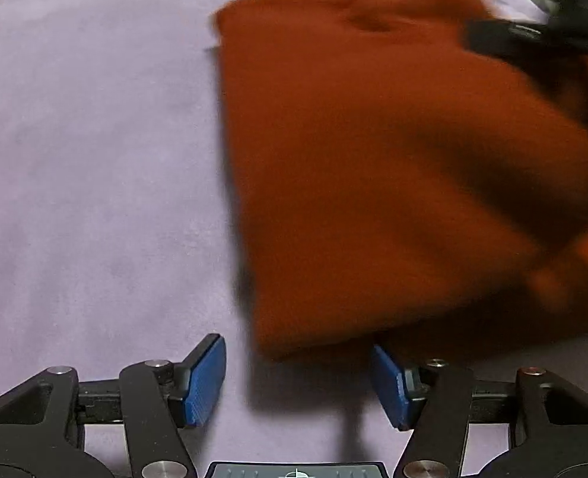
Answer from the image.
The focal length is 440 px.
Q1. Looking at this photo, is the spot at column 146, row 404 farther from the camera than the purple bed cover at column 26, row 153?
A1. Nope

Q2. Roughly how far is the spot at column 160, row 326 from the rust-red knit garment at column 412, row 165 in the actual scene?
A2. 11.7 cm

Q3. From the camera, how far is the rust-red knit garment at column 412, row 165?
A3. 14.7 cm

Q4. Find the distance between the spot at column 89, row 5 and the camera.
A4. 34.2 cm

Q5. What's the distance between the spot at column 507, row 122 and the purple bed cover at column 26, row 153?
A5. 24.3 cm

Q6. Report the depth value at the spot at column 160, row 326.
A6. 17.6 cm

